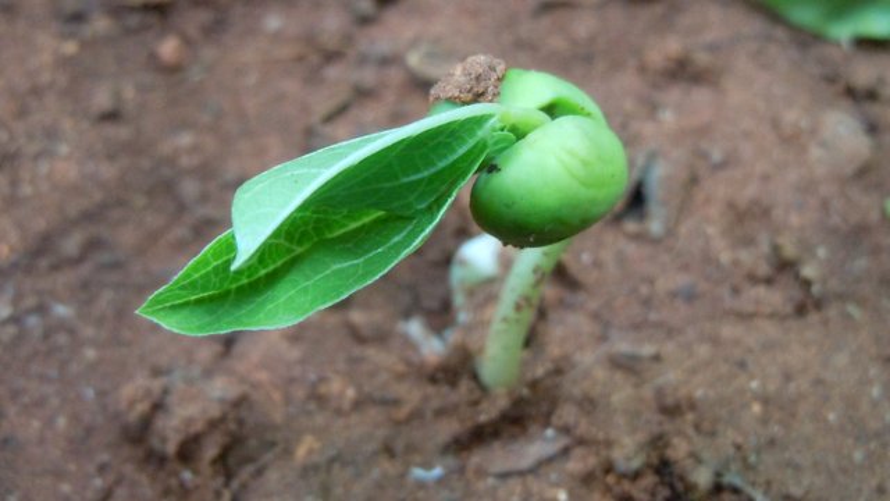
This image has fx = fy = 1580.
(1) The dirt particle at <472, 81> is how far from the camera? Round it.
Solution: ~17 cm
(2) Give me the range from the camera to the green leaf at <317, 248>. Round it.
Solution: ~17 cm
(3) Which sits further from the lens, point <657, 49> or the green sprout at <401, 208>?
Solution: Point <657, 49>
